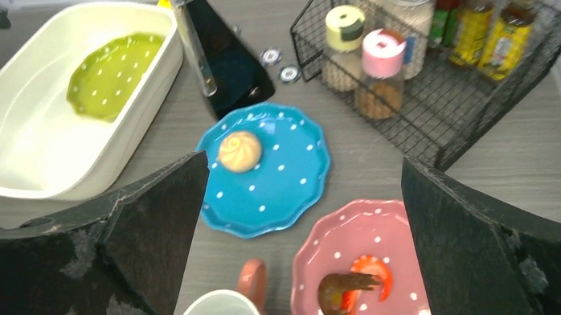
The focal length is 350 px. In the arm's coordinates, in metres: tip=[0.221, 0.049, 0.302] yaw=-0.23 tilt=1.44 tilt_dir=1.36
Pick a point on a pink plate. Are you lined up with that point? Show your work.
Pink plate: pixel (377, 230)
Going straight down, the gripper lands at: (351, 269)
Offset right in the picture ≈ 0.033 m
Offset up in the picture ≈ 0.045 m
Picture right, in the arm's axes = (cos(yaw), sin(yaw)) = (cos(-0.23), sin(-0.23)) = (0.974, -0.228)
Picture up, in the arm's axes = (-sin(yaw), cos(yaw)) = (0.228, 0.974)
Move = offset right × picture right + offset up × picture up = 0.033 × (0.974, -0.228) + 0.045 × (0.228, 0.974) = (0.042, 0.036) m
Target = tip + move = (0.221, 0.049) + (0.042, 0.036) = (0.263, 0.085) m
Length of the move = √(0.042² + 0.036²) = 0.055 m
Lined up (within 0.02 m)? 0.055 ≥ 0.02, so no
